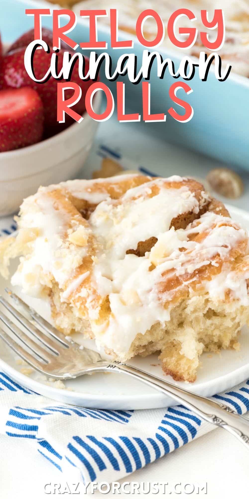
<question>Give your best guess for how wide the fork tine @ <39, 319> is. (Unit: cm)</question>
<answer>A grasp on the fork tine @ <39, 319> requires a jaw opening of about 0.3 centimetres.</answer>
<question>Which is more close to camera, the strawberry @ <31, 38> or the fork tine @ <39, 319>?</question>
<answer>The strawberry @ <31, 38> and the fork tine @ <39, 319> differ in depth, and the closer of them is the fork tine.</answer>
